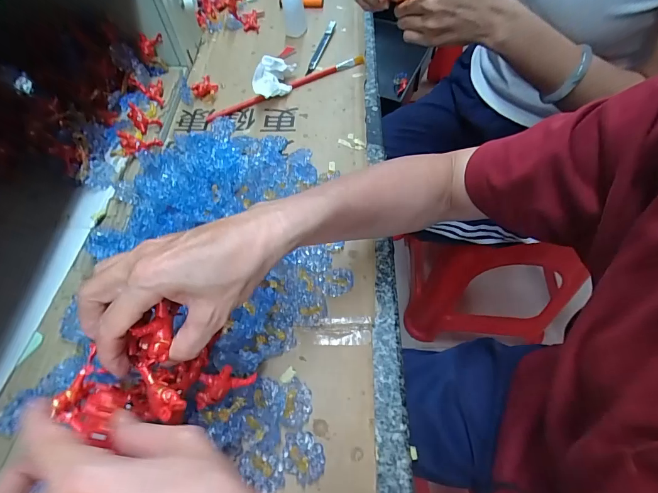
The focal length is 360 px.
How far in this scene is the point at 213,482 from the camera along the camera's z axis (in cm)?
15.9

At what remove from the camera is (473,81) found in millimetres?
627

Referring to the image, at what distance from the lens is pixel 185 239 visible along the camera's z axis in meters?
0.232

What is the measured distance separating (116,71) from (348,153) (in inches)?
13.01

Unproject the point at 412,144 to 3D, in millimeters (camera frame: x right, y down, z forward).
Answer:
(135, -163, 581)

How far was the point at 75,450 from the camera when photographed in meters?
0.163

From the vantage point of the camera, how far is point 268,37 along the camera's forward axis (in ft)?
2.084

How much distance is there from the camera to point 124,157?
447 mm

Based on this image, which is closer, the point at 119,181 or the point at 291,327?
the point at 291,327

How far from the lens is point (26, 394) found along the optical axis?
0.305m

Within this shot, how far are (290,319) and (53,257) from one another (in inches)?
10.40

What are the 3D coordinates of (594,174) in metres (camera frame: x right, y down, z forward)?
(0.175, -0.047, 0.235)

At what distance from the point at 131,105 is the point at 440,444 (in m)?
0.581

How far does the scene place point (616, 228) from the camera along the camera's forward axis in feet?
0.730

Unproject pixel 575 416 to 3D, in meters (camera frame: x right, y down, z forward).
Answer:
(0.167, 0.115, 0.239)

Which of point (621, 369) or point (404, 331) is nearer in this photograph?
point (621, 369)

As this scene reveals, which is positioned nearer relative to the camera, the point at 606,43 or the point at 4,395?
the point at 4,395

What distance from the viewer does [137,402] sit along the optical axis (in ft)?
0.868

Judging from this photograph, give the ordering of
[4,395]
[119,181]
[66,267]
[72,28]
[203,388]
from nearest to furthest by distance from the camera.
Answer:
[203,388], [4,395], [66,267], [119,181], [72,28]

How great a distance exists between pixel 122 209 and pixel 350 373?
0.314 m

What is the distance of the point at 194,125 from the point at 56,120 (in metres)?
0.157

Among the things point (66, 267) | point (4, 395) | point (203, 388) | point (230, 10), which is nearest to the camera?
point (203, 388)

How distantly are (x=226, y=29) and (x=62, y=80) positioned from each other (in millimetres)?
289
